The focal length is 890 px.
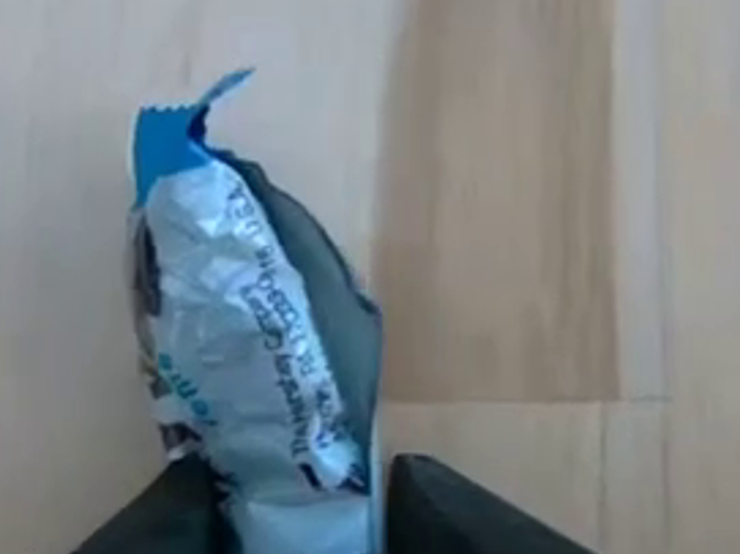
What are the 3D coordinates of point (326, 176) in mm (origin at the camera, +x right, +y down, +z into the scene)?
(-6, -12, 111)

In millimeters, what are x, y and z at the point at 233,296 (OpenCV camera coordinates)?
(-14, 2, 92)

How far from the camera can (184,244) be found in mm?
91

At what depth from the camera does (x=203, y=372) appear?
0.09m

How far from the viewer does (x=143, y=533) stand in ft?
0.26

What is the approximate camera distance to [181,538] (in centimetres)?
7.9

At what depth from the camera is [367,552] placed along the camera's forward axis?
95 mm

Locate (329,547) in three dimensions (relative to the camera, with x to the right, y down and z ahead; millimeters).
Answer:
(-4, 29, 94)

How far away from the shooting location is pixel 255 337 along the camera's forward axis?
0.301 feet

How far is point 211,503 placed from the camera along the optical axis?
0.09m

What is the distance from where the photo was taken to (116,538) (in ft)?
0.25

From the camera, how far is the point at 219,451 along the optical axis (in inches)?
3.70
